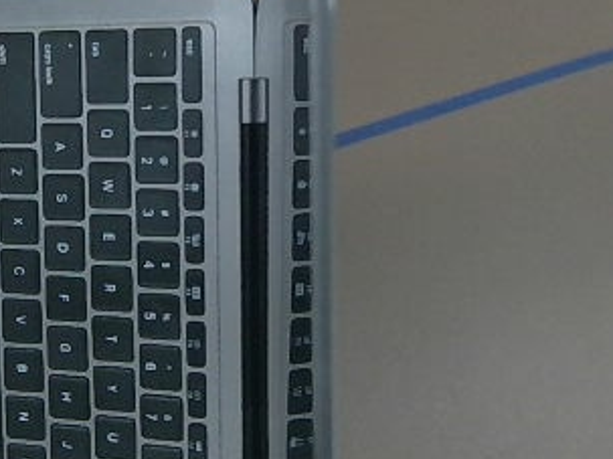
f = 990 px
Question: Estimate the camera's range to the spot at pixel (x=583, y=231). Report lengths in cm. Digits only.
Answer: 72.9

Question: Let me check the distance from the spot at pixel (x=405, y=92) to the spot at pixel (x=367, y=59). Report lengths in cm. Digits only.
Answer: 3.6

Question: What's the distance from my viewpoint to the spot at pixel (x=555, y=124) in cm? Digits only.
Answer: 69.6

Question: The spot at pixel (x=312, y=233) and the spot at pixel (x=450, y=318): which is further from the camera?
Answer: spot at pixel (x=450, y=318)

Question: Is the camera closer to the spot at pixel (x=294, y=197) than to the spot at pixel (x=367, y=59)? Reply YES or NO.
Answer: YES

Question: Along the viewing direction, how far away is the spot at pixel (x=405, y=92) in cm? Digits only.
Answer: 64.9

